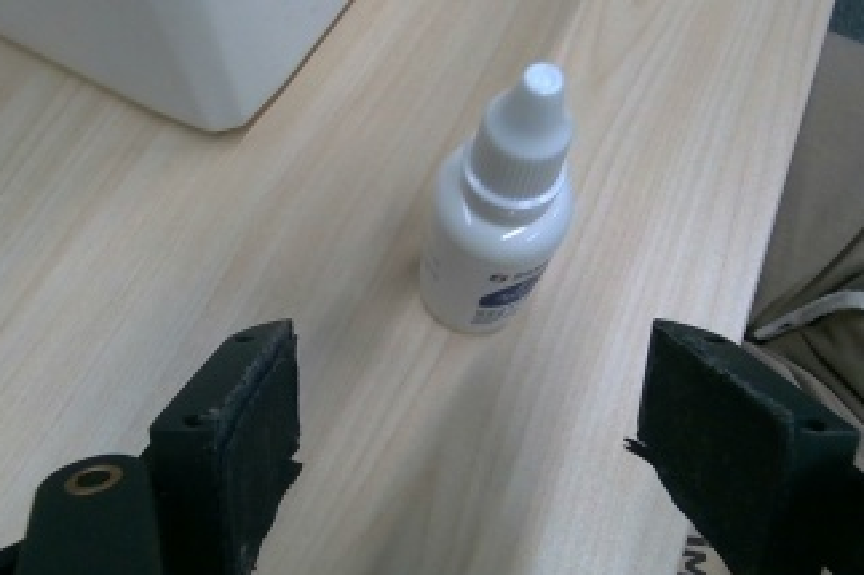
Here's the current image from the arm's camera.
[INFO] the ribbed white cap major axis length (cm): 2.5
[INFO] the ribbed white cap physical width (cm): 1.5
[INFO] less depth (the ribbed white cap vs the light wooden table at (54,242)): ribbed white cap
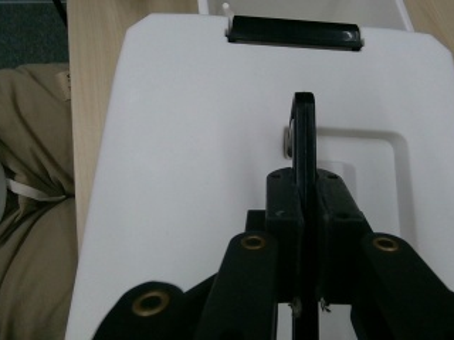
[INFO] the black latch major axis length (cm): 6.8
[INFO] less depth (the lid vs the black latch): lid
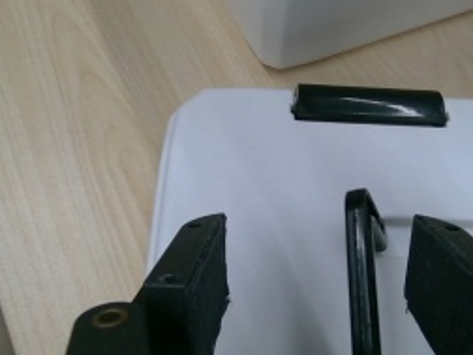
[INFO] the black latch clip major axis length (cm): 6.9
